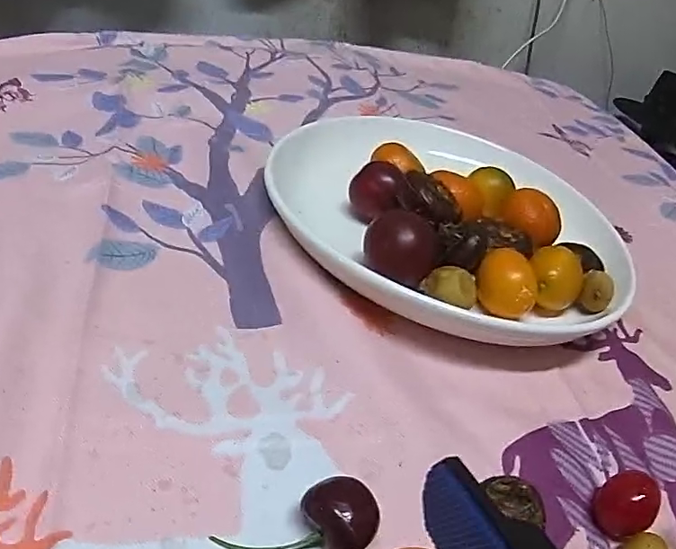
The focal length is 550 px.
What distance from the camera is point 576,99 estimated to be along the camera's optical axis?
2.448 ft

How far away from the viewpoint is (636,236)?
45.2 centimetres

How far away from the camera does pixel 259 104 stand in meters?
0.48

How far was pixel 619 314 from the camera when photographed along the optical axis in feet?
0.94

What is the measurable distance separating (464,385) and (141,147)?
28.4cm

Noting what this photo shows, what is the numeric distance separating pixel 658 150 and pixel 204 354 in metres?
1.36

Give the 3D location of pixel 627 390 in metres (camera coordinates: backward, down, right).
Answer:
(-0.288, 0.062, 0.174)

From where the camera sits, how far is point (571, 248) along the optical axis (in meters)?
0.34

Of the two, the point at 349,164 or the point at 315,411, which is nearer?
the point at 315,411

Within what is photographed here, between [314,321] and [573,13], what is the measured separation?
4.143 ft

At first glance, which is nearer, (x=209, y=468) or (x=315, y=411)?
(x=209, y=468)

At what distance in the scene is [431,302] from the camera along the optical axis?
0.833 ft

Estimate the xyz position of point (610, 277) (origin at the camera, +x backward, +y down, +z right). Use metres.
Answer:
(-0.341, -0.001, 0.186)

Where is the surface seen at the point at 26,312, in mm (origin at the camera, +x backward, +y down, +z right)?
(-236, 17, -149)

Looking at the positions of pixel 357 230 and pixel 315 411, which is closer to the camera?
pixel 315 411

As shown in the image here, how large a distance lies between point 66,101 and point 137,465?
36.9cm

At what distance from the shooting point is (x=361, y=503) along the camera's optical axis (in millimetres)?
182

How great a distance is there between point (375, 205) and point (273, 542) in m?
0.21

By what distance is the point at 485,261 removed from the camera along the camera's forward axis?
297mm

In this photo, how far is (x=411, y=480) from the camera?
0.707 feet

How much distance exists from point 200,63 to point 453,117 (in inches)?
10.77

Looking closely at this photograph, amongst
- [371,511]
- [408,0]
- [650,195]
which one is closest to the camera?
[371,511]

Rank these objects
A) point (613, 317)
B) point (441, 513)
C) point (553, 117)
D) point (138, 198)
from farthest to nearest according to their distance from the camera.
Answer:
point (553, 117), point (138, 198), point (613, 317), point (441, 513)
